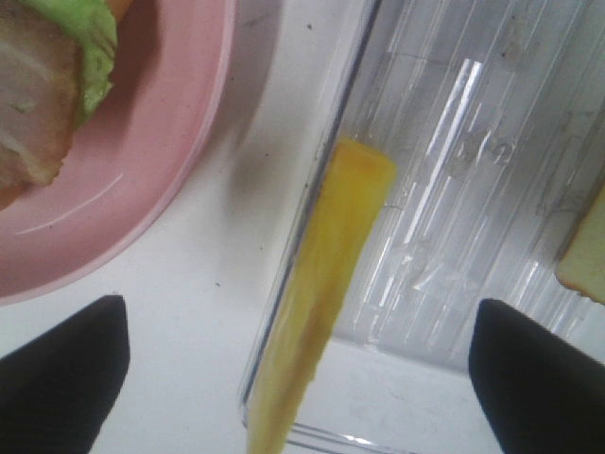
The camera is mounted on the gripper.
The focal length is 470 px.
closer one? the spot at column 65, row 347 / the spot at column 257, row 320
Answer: spot at column 65, row 347
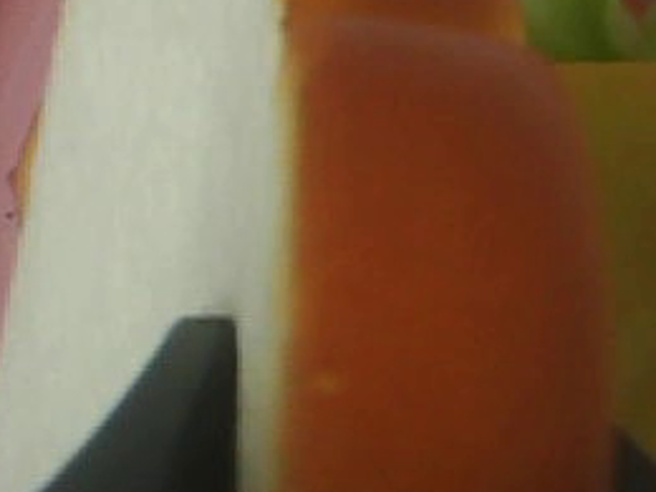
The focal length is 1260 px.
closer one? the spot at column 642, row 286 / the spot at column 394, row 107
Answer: spot at column 394, row 107
